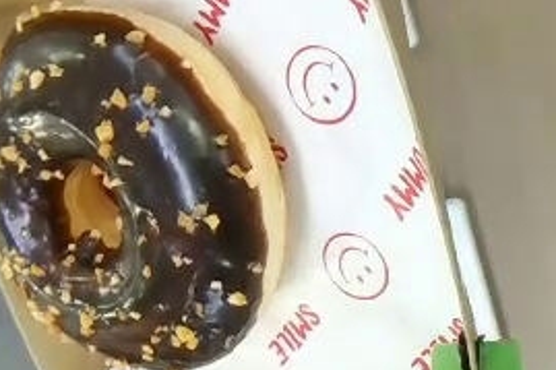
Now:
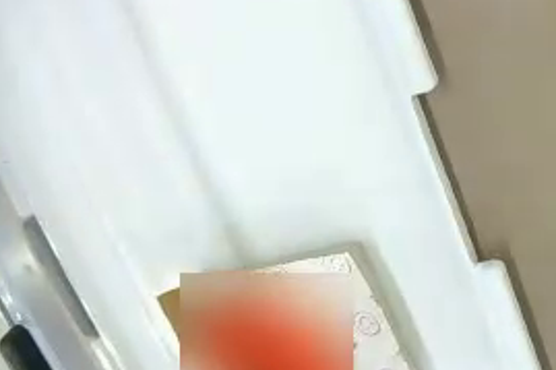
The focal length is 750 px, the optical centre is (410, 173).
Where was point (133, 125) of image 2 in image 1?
hidden
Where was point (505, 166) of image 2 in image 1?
[469, 120]
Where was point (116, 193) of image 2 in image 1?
hidden
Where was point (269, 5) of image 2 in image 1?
out of view
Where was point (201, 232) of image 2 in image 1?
hidden
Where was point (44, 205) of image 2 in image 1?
hidden
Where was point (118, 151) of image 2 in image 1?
hidden
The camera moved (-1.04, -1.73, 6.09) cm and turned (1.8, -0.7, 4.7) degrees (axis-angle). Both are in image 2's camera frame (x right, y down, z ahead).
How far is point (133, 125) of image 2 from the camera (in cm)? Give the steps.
Same point in image 1: hidden, so can't triangulate
Depth ≈ 42.7 cm
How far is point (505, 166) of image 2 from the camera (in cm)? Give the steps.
Same point in image 1: (469, 120)
Lens distortion: small
With the camera's turn undone = (469, 120) rotated by (-1.8, 0.7, -4.7) degrees = (475, 139)
Disparity in x = 475 − 505 = -30 px
Pixels from centre = 475 − 410 = 65 px
Depth = (focal length × move right − pixels from centre × move ahead) / disparity = (750 × (-1.04) − 65 × 6.09) / (-30) = (-780 − 395.85) / (-30) = -1175.85 / (-30) = 39.2 cm
